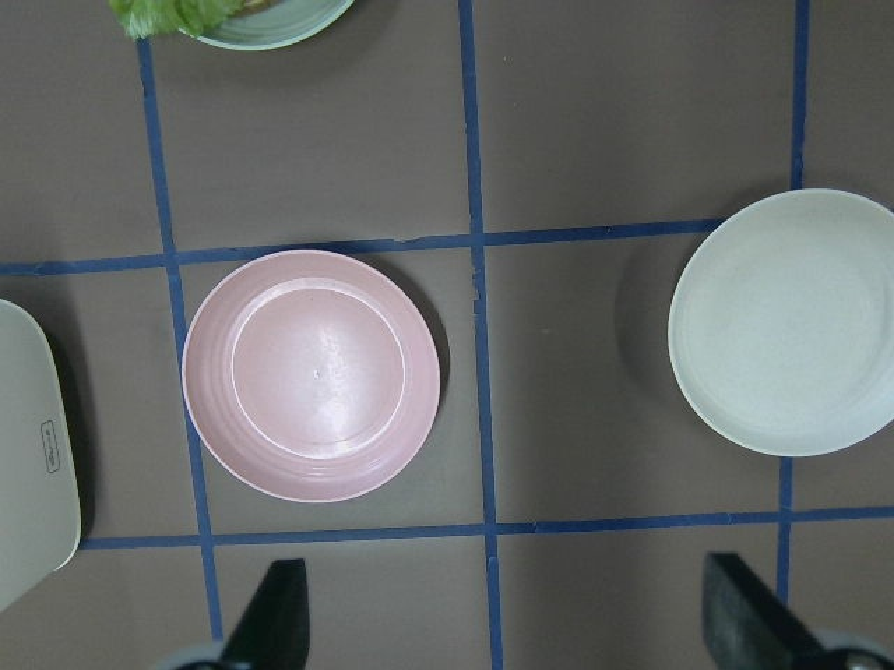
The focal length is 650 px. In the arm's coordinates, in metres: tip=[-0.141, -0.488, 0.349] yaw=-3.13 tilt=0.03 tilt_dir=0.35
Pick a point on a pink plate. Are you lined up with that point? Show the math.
Pink plate: at (312, 380)
Spot straight below the gripper: (482, 353)
Error right in the image: about -0.139 m
Error up in the image: about -0.019 m
Image right, in the arm's axes = (cos(yaw), sin(yaw)) = (cos(-3.13), sin(-3.13)) = (-1.000, -0.012)
Image up, in the arm's axes = (-sin(yaw), cos(yaw)) = (0.012, -1.000)
Move = error right * image right + error up * image up = -0.139 * (-1.000, -0.012) + (-0.019) * (0.012, -1.000) = (0.139, 0.021) m
New position = tip + move = (-0.141, -0.488) + (0.139, 0.021) = (-0.002, -0.467) m
Length of the move = sqrt(0.139^2 + 0.021^2) = 0.141 m
Lined up (within 0.02 m)? 0.141 >= 0.02, so no
